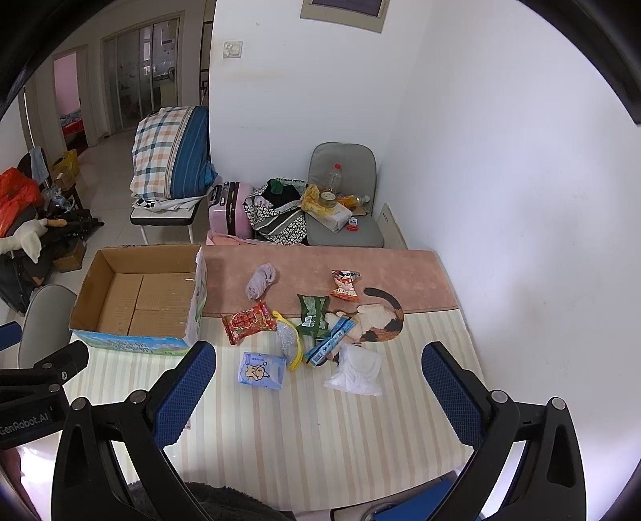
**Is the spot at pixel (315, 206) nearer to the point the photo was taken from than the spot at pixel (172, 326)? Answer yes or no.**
no

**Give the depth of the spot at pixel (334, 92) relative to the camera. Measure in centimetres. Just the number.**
98.5

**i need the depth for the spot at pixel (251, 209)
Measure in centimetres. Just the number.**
121.2

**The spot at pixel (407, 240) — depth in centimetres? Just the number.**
108.0

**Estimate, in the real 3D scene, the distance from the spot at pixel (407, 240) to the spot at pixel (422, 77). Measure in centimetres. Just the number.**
79.3

